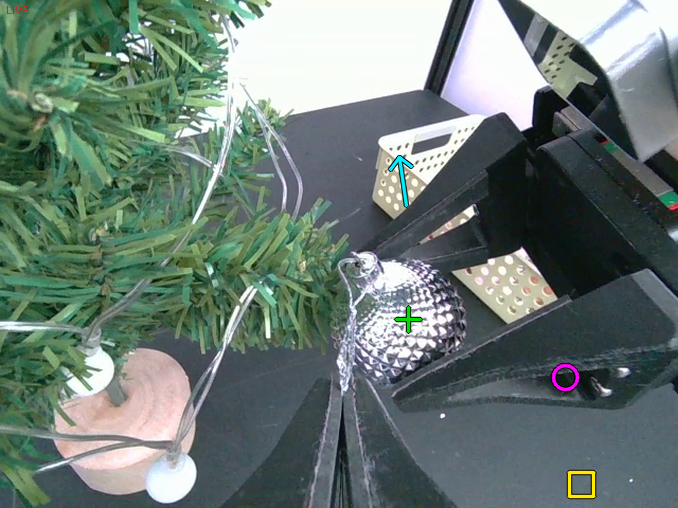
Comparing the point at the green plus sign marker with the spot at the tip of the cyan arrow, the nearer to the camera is the point at the green plus sign marker.
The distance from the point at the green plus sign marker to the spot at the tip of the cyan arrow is 417 mm.
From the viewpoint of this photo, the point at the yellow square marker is 326 mm away.
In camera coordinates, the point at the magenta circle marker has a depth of 137 mm.
